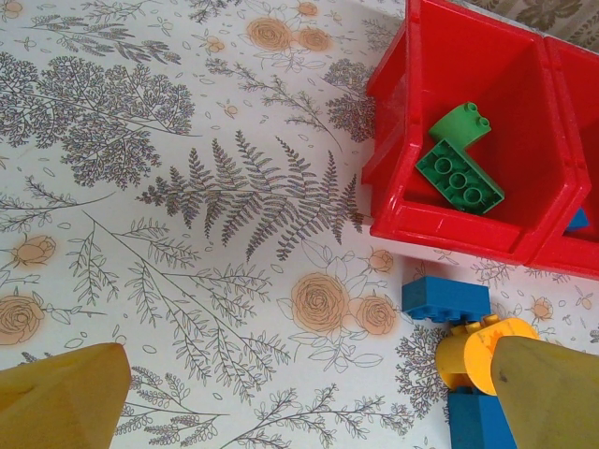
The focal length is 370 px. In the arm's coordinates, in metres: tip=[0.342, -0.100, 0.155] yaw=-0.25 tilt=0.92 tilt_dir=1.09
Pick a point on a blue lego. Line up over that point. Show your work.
Blue lego: pixel (442, 299)
Where the gripper would land: (243, 378)
Error right in the picture ≈ 0.120 m
Error up in the picture ≈ 0.045 m
Picture right, in the arm's axes = (cos(yaw), sin(yaw)) = (cos(-0.25), sin(-0.25)) = (0.969, -0.247)
Picture up, in the arm's axes = (-sin(yaw), cos(yaw)) = (0.247, 0.969)
Move = error right × picture right + error up × picture up = 0.120 × (0.969, -0.247) + 0.045 × (0.247, 0.969) = (0.127, 0.014) m
Goal = tip + move = (0.342, -0.100) + (0.127, 0.014) = (0.469, -0.086) m
Length of the move = √(0.127² + 0.014²) = 0.128 m
Already lined up (within 0.02 m)? 0.128 ≥ 0.02, so no
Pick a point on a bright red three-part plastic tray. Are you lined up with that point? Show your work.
Bright red three-part plastic tray: pixel (452, 55)
Where the gripper would land: (243, 378)
Error right in the picture ≈ 0.150 m
Error up in the picture ≈ 0.244 m
Picture right, in the arm's axes = (cos(yaw), sin(yaw)) = (cos(-0.25), sin(-0.25)) = (0.969, -0.247)
Picture up, in the arm's axes = (-sin(yaw), cos(yaw)) = (0.247, 0.969)
Move = error right × picture right + error up × picture up = 0.150 × (0.969, -0.247) + 0.244 × (0.247, 0.969) = (0.206, 0.199) m
Goal = tip + move = (0.342, -0.100) + (0.206, 0.199) = (0.548, 0.099) m
Length of the move = √(0.206² + 0.199²) = 0.286 m
Lined up (within 0.02 m)? 0.286 ≥ 0.02, so no
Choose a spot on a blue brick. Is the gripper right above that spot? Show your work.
Blue brick: pixel (583, 220)
Where the gripper would land: (243, 378)
Error right in the picture ≈ 0.256 m
Error up in the picture ≈ 0.113 m
Picture right, in the arm's axes = (cos(yaw), sin(yaw)) = (cos(-0.25), sin(-0.25)) = (0.969, -0.247)
Picture up, in the arm's axes = (-sin(yaw), cos(yaw)) = (0.247, 0.969)
Move = error right × picture right + error up × picture up = 0.256 × (0.969, -0.247) + 0.113 × (0.247, 0.969) = (0.276, 0.046) m
Goal = tip + move = (0.342, -0.100) + (0.276, 0.046) = (0.618, -0.054) m
Length of the move = √(0.276² + 0.046²) = 0.280 m
Lined up (within 0.02 m)? 0.280 ≥ 0.02, so no
